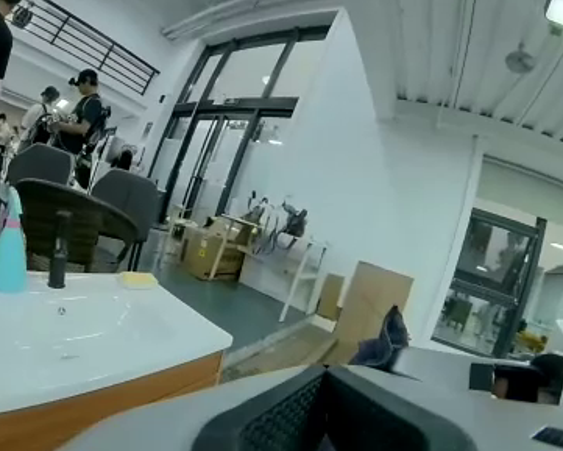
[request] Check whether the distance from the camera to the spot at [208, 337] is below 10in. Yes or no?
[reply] No.
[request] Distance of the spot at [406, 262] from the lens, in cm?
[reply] About 217.1cm.
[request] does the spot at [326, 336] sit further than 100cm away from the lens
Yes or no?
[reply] Yes.
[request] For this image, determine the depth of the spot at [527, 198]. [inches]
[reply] About 70.6in.
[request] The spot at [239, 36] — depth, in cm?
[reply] About 472.5cm.
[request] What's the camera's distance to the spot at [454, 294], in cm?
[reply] About 202.8cm.
